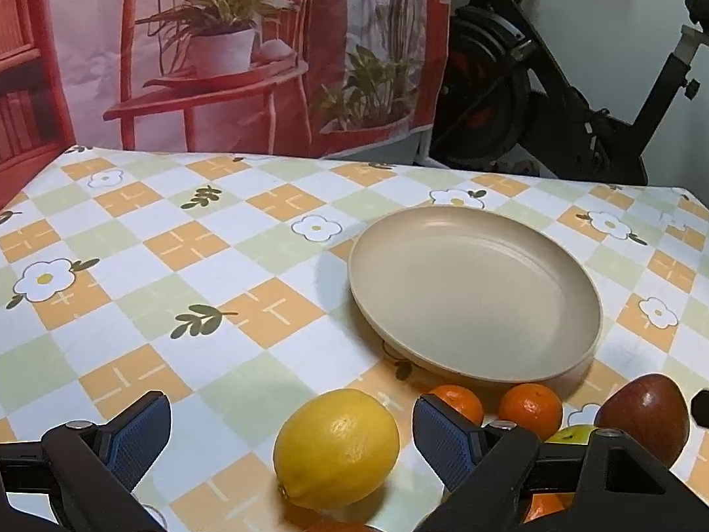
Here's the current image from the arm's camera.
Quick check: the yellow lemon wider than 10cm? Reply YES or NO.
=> NO
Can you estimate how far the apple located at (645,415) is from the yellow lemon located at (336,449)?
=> 17.0cm
